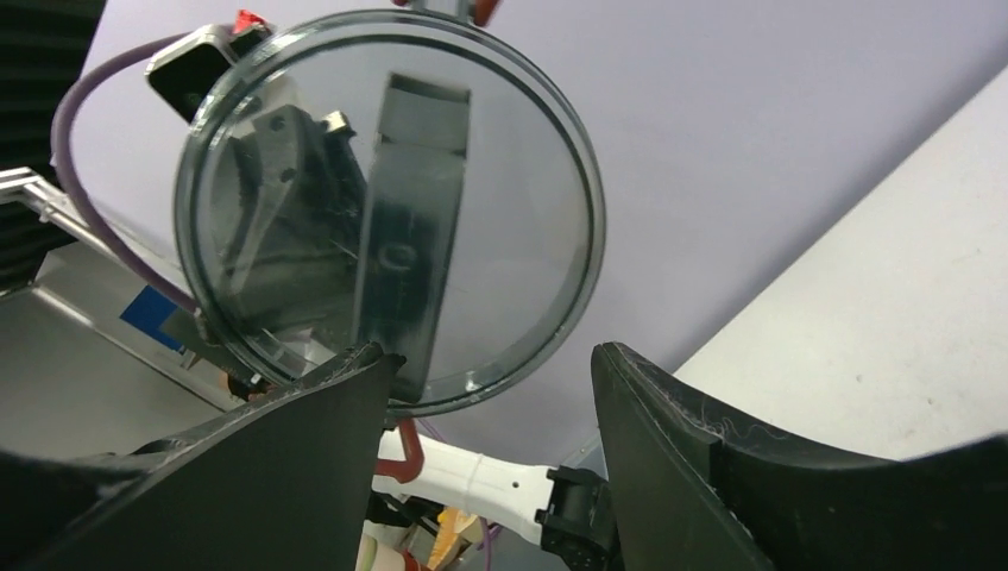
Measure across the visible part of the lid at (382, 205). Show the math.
True size: about 14.0 cm
Edge pixels: (183, 153), (600, 262)
Apparent size = sqrt((600 - 183)^2 + (262 - 153)^2) = 431 px
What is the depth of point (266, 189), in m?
0.163
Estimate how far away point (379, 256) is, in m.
0.150
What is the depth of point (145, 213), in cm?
81.5
